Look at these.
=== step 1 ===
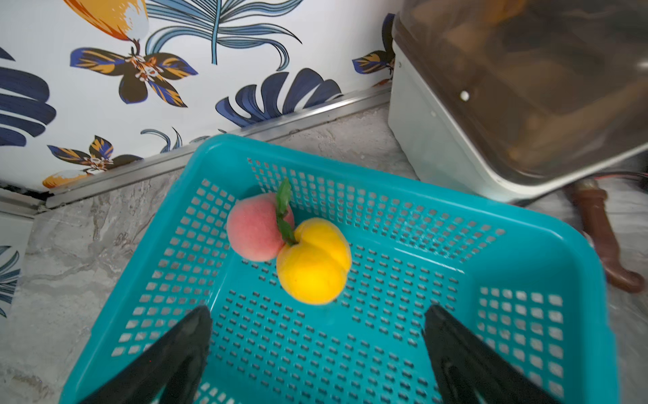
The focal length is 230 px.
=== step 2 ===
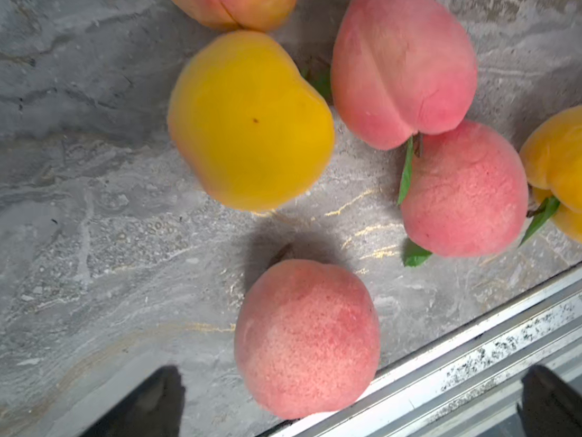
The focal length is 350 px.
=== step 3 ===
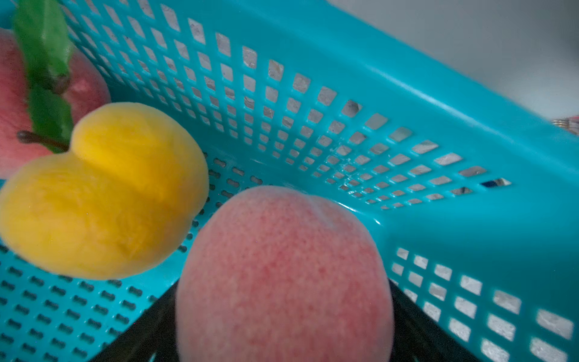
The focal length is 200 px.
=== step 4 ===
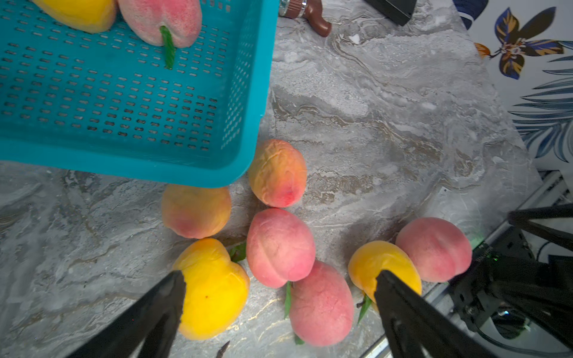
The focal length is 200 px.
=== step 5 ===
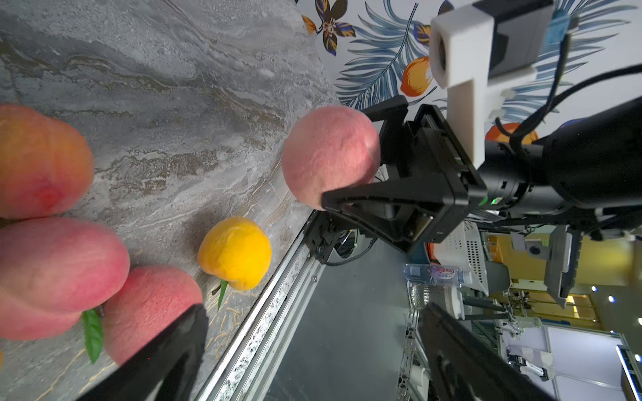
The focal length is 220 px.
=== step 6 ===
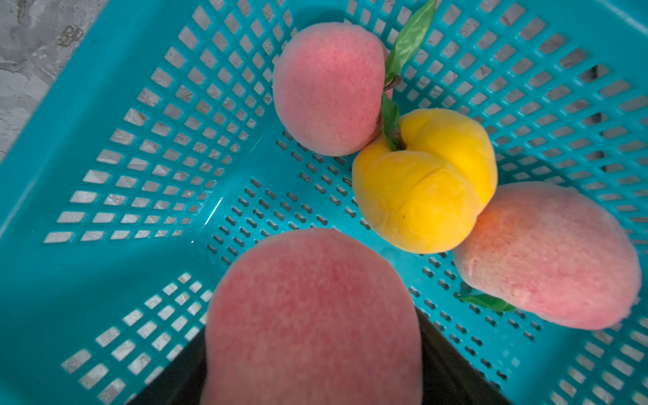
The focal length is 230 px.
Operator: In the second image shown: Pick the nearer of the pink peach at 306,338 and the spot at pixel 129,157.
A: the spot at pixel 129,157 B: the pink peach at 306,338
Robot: B: the pink peach at 306,338
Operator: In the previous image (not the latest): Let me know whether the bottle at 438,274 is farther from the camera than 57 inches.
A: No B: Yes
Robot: A: No
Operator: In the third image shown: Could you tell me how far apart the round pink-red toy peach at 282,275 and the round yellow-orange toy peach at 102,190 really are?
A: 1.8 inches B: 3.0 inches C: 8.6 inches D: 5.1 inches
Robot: B: 3.0 inches
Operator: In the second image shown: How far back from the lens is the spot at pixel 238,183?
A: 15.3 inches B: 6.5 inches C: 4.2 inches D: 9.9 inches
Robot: B: 6.5 inches
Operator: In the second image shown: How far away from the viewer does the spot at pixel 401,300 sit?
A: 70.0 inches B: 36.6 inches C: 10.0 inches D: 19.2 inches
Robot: C: 10.0 inches
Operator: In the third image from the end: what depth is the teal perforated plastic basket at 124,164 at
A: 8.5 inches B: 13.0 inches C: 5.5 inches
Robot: C: 5.5 inches
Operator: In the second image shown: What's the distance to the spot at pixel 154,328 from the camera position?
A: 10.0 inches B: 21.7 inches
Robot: A: 10.0 inches
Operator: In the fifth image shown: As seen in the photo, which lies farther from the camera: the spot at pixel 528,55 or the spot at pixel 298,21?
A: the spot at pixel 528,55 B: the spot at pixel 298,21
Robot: B: the spot at pixel 298,21
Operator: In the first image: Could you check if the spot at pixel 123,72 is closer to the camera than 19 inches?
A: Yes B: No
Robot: A: Yes
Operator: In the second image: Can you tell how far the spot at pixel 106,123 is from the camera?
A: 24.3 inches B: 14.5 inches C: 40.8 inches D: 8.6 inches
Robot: D: 8.6 inches
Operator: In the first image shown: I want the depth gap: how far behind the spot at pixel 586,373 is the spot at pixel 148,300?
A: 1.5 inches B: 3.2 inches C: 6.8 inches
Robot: B: 3.2 inches
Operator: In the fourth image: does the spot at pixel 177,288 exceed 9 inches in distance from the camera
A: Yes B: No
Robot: B: No
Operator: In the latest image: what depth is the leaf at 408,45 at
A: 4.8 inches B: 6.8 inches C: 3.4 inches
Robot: A: 4.8 inches
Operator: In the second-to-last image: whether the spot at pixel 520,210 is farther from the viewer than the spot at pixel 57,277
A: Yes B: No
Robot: A: Yes
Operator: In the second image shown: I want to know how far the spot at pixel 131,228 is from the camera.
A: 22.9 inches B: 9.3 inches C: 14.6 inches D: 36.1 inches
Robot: B: 9.3 inches
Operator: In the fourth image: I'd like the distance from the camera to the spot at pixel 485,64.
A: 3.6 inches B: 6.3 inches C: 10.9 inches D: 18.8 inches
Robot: D: 18.8 inches
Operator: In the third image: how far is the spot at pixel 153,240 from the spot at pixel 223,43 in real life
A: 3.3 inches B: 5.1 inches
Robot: A: 3.3 inches
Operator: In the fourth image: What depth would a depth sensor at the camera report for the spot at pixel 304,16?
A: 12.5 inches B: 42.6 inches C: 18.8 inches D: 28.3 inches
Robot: A: 12.5 inches
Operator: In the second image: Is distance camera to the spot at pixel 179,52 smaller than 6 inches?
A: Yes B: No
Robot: B: No
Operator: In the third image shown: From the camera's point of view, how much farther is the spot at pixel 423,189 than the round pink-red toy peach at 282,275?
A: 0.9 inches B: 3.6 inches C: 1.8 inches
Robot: C: 1.8 inches
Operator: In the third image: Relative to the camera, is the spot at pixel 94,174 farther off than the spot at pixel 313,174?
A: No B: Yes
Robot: A: No
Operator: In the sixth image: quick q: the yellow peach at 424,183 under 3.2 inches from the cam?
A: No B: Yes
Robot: A: No
